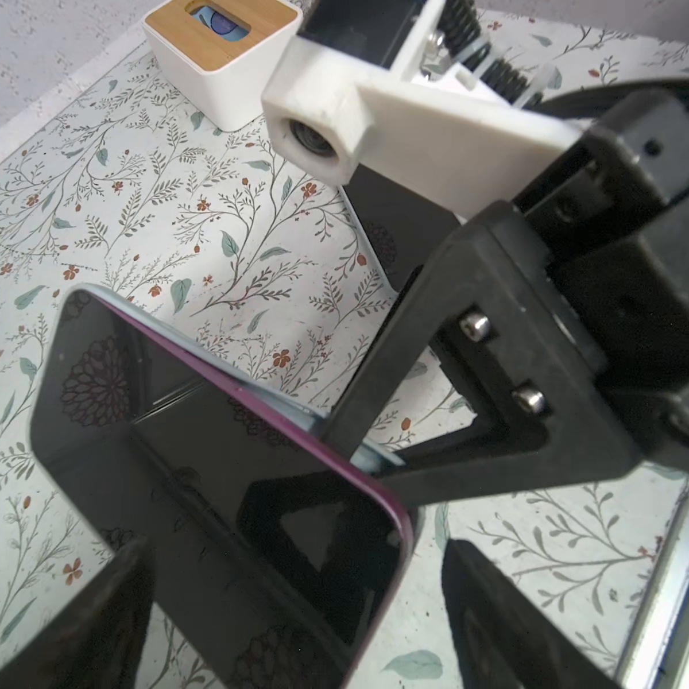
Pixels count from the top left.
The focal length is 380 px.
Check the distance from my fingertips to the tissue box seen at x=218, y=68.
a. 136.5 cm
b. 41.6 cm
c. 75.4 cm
b
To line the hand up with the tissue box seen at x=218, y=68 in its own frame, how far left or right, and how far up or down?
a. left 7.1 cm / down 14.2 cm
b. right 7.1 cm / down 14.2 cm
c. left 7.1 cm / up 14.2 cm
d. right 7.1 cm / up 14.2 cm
c
